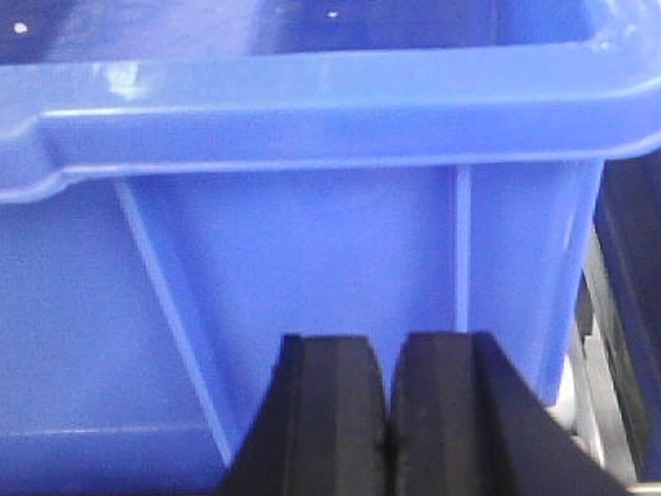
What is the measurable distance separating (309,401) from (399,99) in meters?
0.062

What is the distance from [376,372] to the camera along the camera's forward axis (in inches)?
4.11

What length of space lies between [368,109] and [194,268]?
67 millimetres

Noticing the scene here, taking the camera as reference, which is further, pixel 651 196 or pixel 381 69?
pixel 651 196

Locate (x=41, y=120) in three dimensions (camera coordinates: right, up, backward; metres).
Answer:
(-0.051, 0.023, -0.147)

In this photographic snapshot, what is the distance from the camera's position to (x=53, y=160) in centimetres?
15.2

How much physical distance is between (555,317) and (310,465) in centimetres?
12.5

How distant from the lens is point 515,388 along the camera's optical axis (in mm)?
98

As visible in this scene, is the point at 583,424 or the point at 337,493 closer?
the point at 337,493

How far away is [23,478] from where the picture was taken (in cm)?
26.6

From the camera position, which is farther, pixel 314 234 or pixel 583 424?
pixel 583 424

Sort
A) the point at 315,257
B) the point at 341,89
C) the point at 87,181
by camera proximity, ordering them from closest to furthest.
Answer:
the point at 341,89
the point at 87,181
the point at 315,257

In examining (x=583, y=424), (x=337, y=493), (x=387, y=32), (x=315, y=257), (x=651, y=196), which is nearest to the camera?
(x=337, y=493)

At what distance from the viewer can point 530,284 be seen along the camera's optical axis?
0.190m

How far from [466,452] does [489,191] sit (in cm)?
8.3

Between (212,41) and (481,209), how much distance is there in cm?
33.6

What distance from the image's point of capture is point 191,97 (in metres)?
0.146

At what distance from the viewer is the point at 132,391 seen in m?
0.228

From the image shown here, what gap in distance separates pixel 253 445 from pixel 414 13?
16.46 inches

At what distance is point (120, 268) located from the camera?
0.188 m

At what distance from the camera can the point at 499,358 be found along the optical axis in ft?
0.345

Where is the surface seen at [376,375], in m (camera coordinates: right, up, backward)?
(0.006, -0.016, -0.103)

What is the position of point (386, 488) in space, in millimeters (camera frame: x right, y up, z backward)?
(6, -25, -88)
